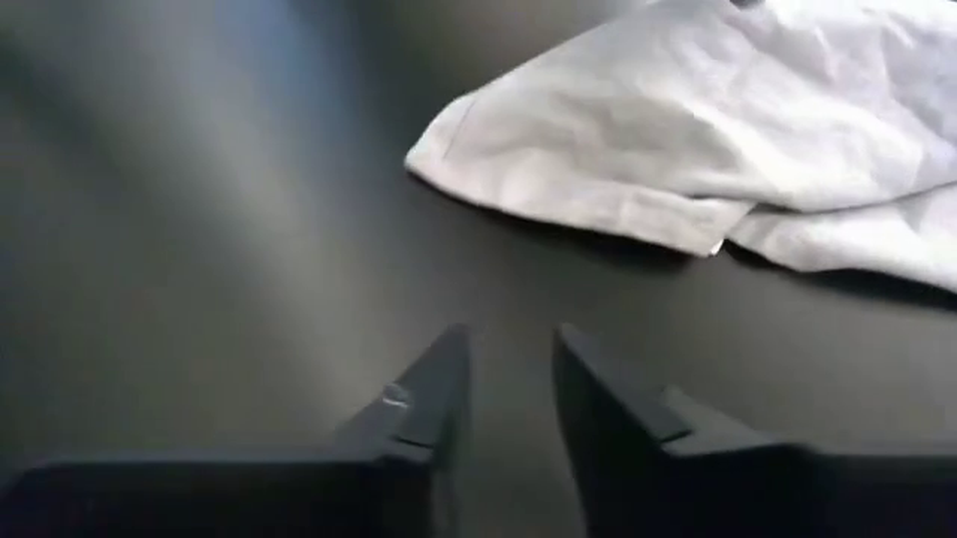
The side offset from the fingertips to the white towel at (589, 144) works out to 4.4 centimeters to the right.
Going by the hand-eye camera, the hand must shift toward the white towel up.
To be level with the white towel, the gripper must still advance 14.8 centimeters.
